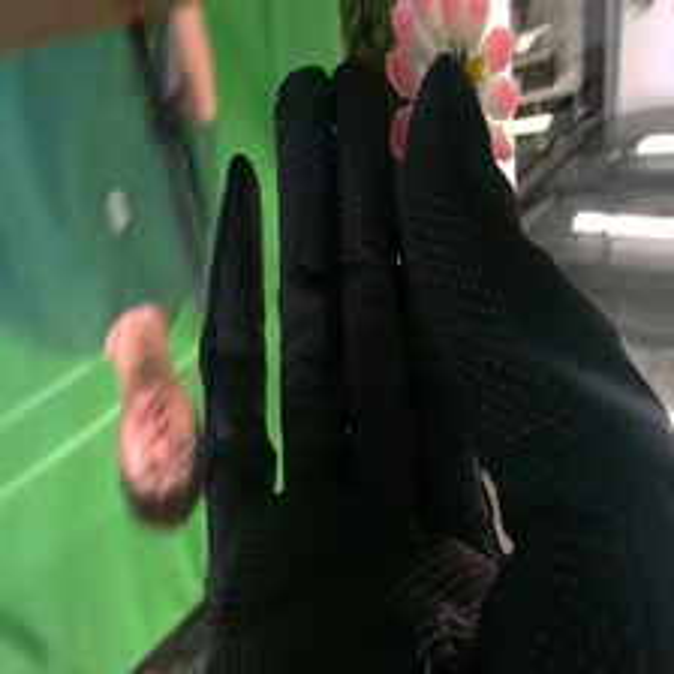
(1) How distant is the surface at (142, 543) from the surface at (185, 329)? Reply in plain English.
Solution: I get 47.7 cm.
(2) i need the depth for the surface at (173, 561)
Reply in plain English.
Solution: Roughly 132.6 cm.
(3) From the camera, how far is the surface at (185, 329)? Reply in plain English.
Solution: The depth is 123.7 cm.
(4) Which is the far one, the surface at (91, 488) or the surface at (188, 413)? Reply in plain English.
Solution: The surface at (91, 488) is the farther one.
